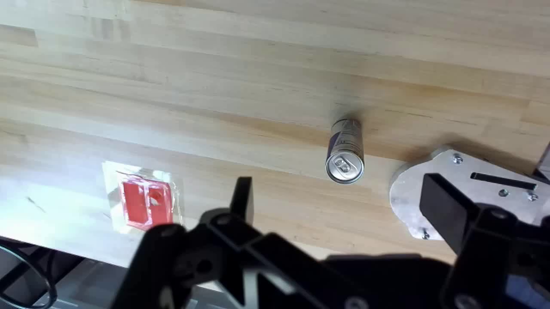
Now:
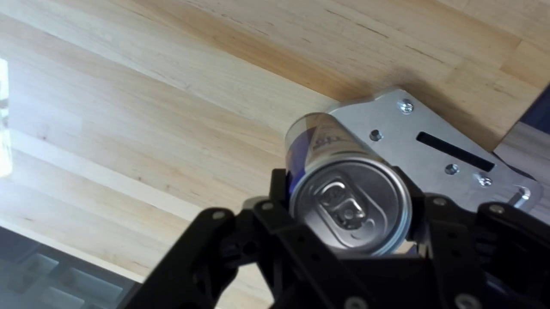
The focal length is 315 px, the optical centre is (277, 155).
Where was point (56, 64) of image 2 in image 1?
[213, 174]
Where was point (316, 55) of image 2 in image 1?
[384, 137]
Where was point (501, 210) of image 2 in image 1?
on the gripper
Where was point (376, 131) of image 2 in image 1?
hidden
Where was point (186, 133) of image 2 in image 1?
[303, 200]
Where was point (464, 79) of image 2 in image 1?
[495, 131]
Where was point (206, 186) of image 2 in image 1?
[322, 232]
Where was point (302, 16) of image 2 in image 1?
[369, 117]
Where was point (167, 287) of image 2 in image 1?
on the gripper
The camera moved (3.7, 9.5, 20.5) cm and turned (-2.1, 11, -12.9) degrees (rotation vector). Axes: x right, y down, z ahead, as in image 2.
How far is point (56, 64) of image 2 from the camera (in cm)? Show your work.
Same point in image 1: (213, 174)
Lens distortion: small
Corrected for the turn = (213, 174) rotated by (2.1, -11, 12.9) degrees = (146, 141)
Shift in x = 146 - 56 = 90 px
Pixels from centre = 146 - 277 = -131 px
Depth = (focal length · move right - pixels from centre · move ahead) / shift = (315 · 3.7 - (-131) · 20.5) / 90 = (1165.5 - (-2685.5)) / 90 = 3851 / 90 = 42.8 cm
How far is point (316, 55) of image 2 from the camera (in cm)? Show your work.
Same point in image 1: (384, 137)
Lens distortion: small
Corrected for the turn = (384, 137) rotated by (2.1, -11, 12.9) degrees = (323, 143)
Shift in y = 143 - 55 = 88 px
Pixels from centre = 143 - 155 = -12 px
Depth = (focal length · move down - pixels from centre · move ahead) / shift = (315 · 9.5 - (-12) · 20.5) / 88 = (2992.5 - (-246)) / 88 = 3238.5 / 88 = 36.8 cm
